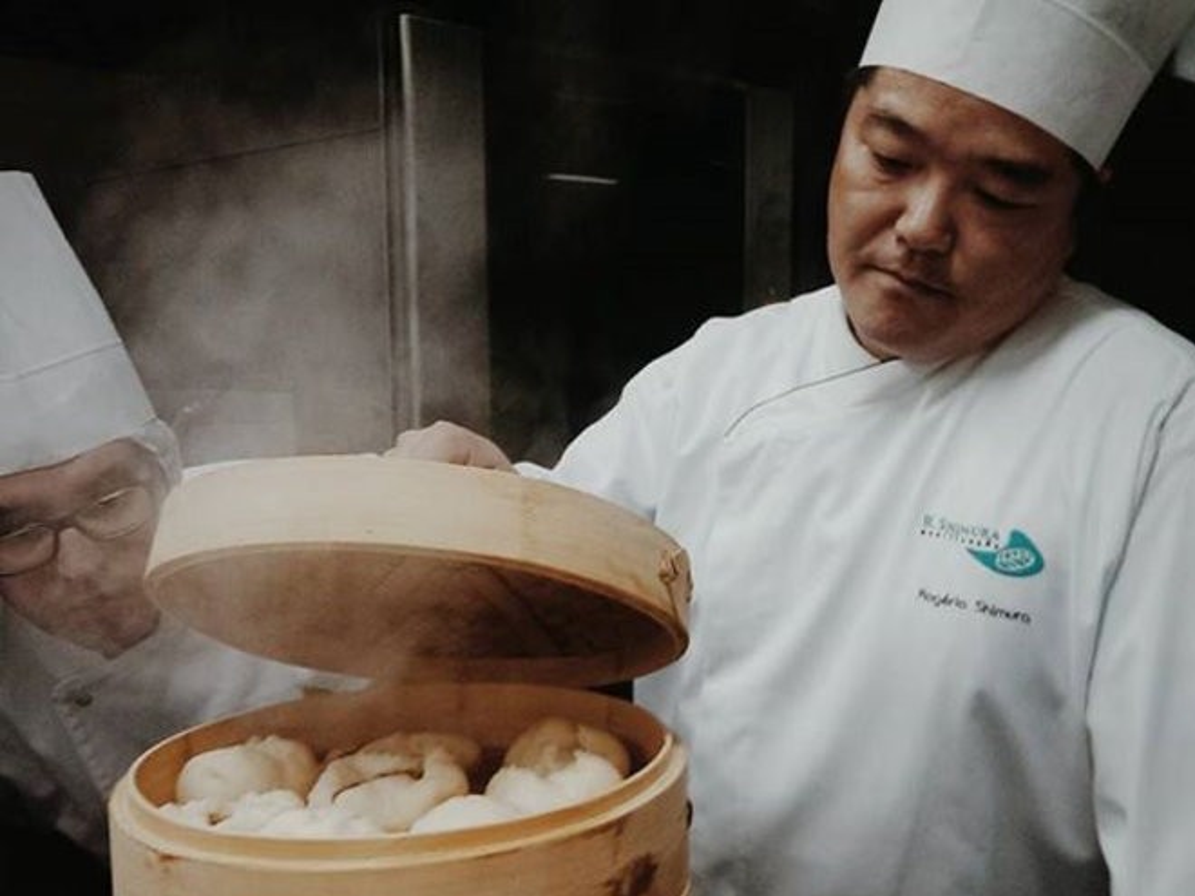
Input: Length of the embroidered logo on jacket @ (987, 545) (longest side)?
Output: 8.0 cm
